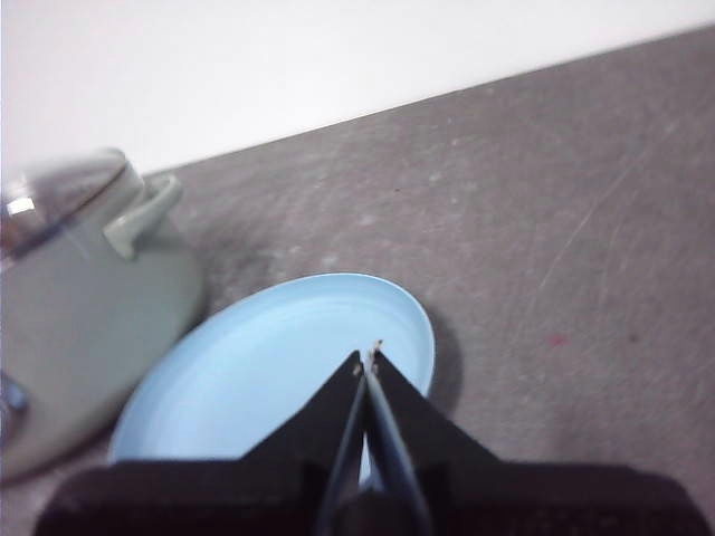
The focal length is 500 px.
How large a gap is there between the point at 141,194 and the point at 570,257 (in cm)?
29.8

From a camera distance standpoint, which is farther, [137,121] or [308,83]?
[137,121]

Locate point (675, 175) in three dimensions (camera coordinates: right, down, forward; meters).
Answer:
(0.228, -0.067, 0.375)

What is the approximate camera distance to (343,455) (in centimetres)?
9.0

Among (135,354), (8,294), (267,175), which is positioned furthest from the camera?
(267,175)

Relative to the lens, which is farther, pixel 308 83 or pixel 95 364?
pixel 308 83

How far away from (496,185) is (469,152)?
0.306ft

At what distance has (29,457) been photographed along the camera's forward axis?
1.019 feet

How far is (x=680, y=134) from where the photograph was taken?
42.0 cm

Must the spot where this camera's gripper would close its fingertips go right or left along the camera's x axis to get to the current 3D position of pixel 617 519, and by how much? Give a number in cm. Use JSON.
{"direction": "right", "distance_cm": 2.7}

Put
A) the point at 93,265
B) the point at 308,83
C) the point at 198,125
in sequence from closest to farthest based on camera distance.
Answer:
the point at 93,265 < the point at 308,83 < the point at 198,125

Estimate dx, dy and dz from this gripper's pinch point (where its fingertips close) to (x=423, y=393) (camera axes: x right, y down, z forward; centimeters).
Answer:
(2.9, 3.7, 11.6)

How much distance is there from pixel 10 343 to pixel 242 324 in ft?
0.467

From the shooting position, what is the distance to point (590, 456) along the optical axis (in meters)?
0.224

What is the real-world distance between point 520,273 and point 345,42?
0.518m

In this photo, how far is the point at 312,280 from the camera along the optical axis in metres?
0.379

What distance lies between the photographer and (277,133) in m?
0.826

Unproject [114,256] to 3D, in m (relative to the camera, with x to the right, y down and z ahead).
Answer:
(-0.161, -0.007, 0.324)

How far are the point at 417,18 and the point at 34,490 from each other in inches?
26.29

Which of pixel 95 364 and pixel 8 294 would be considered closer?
pixel 8 294

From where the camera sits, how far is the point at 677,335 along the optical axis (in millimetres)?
261

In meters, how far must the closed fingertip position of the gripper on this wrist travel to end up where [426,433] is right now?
0.047

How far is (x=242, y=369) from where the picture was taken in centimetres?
35.0

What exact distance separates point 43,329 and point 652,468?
0.322 meters

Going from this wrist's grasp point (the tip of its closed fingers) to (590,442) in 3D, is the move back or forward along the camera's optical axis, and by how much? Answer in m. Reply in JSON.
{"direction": "forward", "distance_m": 0.096}

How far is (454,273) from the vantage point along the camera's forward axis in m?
0.368

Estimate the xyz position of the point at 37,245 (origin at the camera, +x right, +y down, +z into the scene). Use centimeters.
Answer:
(-18.9, -1.2, 29.0)
